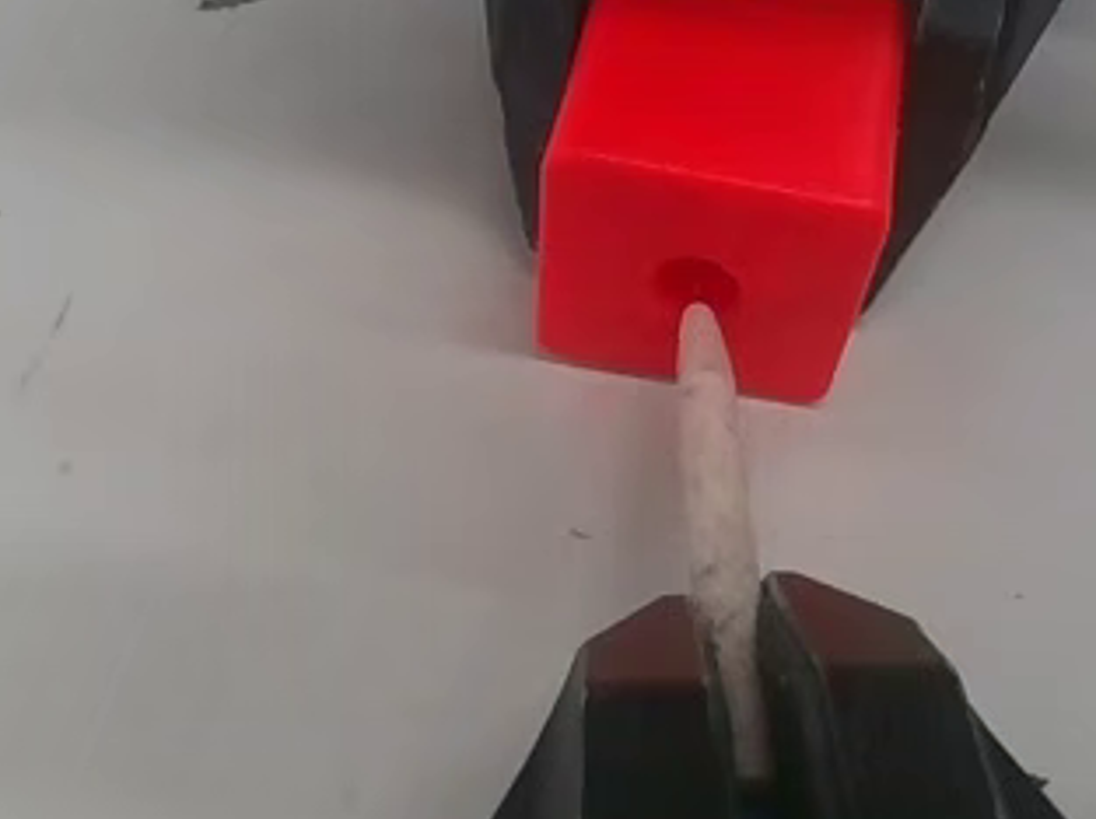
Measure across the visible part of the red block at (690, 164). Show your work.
True size: about 2.8 cm
Opposite edges: (552, 139), (889, 201)
Size in the image = sqrt((889 - 552)^2 + (201 - 139)^2) = 343 px
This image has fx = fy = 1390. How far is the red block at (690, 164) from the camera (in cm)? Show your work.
Depth = focal length * true size / size in the image = 1390 * 2.8 / 343 = 11.3 cm
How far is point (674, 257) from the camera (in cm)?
12.1
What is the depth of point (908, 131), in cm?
12.6
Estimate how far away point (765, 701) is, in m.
0.09
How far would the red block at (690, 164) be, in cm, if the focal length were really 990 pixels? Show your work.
Depth = focal length * true size / size in the image = 990 * 2.8 / 343 = 8.1 cm
